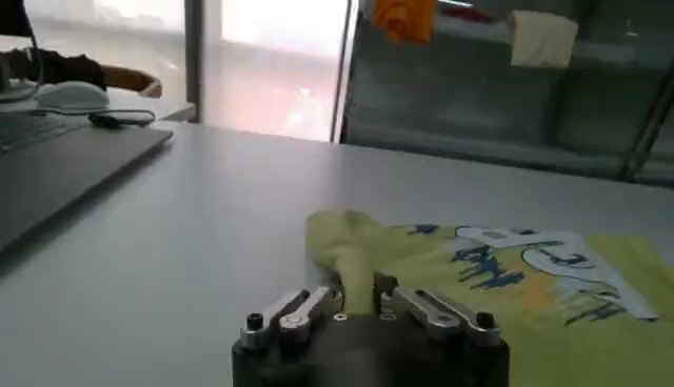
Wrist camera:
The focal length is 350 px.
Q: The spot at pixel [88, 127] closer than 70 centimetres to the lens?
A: yes
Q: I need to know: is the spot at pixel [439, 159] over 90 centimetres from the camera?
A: no
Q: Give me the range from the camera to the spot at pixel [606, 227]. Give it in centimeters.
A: The spot at pixel [606, 227] sits about 41.9 centimetres away.
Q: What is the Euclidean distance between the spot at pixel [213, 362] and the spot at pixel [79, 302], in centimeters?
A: About 8.7 centimetres, straight-line.
